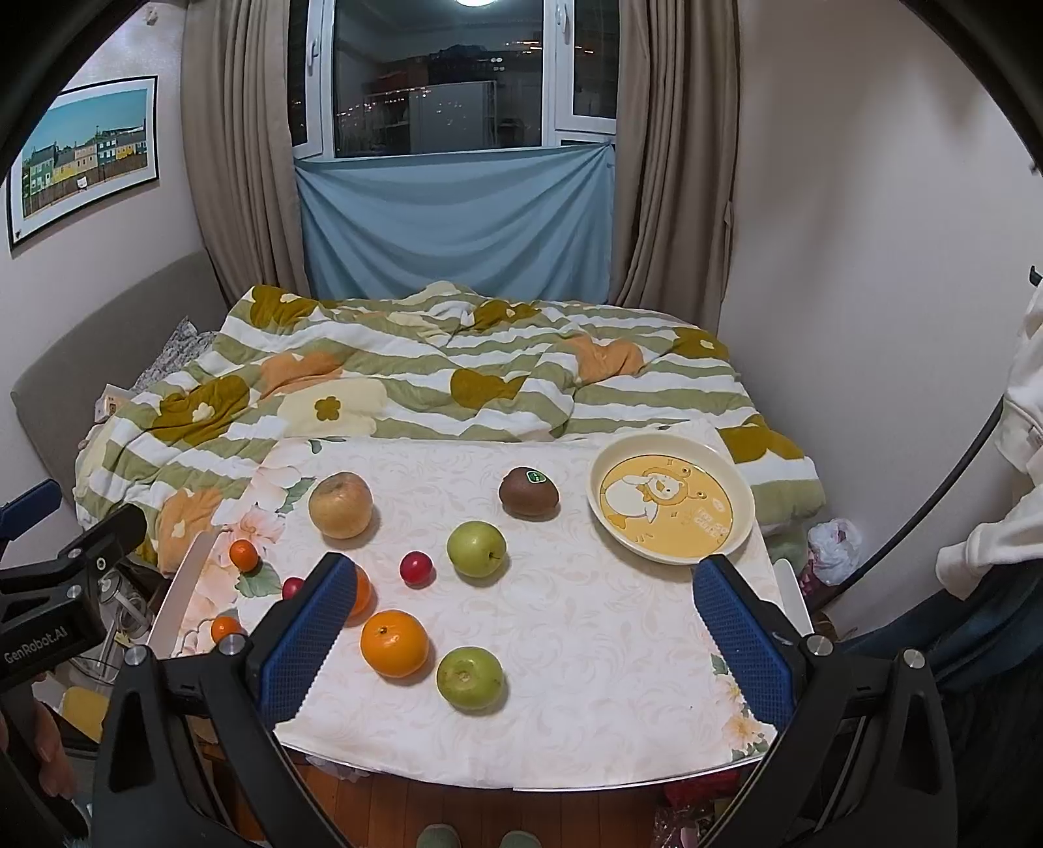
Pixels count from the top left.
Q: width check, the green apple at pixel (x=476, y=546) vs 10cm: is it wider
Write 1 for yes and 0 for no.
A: 0
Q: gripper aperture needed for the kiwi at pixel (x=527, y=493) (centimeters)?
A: 6cm
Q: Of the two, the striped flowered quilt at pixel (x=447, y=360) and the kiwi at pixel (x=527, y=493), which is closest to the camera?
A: the kiwi
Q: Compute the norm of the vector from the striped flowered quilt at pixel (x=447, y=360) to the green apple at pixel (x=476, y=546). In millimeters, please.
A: 710mm
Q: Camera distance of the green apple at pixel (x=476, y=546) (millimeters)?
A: 353mm
